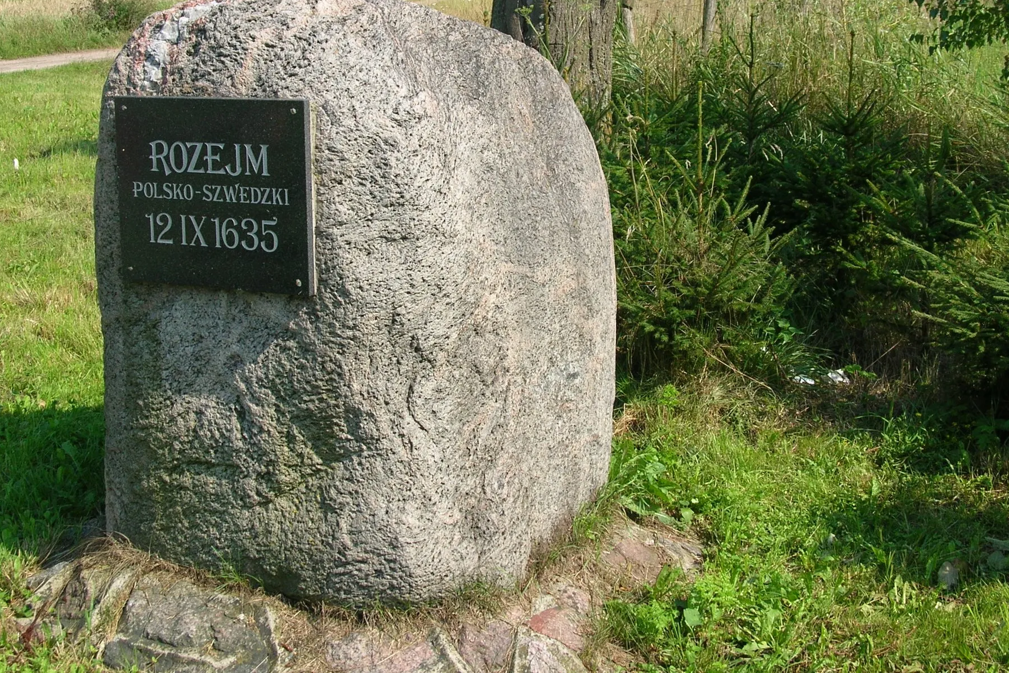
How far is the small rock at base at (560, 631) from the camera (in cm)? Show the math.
Endpoints: (530, 618), (584, 645)
True size ≈ 17.3 cm
Size in the image = √((584 - 530)² + (645 - 618)²) = 60 px
Focal length ≈ 970 px
Distance = focal length · true size / size in the image = 970 · 17.3 / 60 = 279.7 cm
